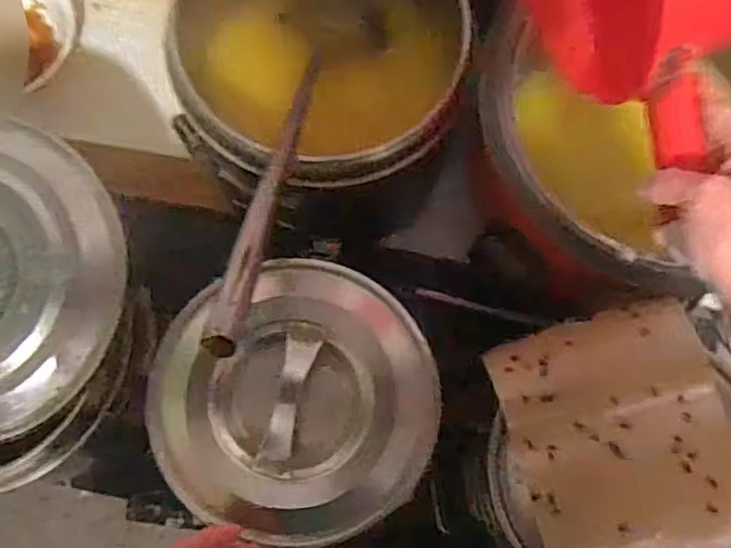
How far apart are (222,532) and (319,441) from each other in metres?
0.095

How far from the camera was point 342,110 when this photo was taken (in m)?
0.708

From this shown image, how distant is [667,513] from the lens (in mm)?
484

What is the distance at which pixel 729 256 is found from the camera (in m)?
0.365

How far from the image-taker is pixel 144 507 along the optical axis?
2.388ft

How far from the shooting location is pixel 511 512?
19.76 inches

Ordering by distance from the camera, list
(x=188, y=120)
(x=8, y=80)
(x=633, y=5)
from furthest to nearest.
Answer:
(x=8, y=80) → (x=188, y=120) → (x=633, y=5)

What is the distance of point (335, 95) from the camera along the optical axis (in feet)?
2.301

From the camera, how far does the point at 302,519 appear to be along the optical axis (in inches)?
19.54

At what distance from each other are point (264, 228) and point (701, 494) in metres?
0.370

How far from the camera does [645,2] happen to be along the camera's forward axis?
1.588ft

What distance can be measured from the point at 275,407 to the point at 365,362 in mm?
75

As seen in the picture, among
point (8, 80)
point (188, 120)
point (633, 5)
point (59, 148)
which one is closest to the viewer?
point (633, 5)

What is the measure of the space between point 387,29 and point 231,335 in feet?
1.282

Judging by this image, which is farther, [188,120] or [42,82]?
[42,82]

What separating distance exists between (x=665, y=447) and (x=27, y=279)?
50.0 cm

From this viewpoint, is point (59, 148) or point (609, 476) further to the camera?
point (59, 148)

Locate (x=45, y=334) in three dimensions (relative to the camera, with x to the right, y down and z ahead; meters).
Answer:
(-0.249, 0.048, 0.527)

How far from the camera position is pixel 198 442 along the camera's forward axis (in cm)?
50.2

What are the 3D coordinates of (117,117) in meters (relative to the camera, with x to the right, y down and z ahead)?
(-0.313, -0.194, 0.881)

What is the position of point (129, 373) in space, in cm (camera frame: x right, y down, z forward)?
(-19.8, 8.5, 56.5)

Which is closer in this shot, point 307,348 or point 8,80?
point 307,348

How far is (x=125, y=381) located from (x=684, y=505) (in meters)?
0.448
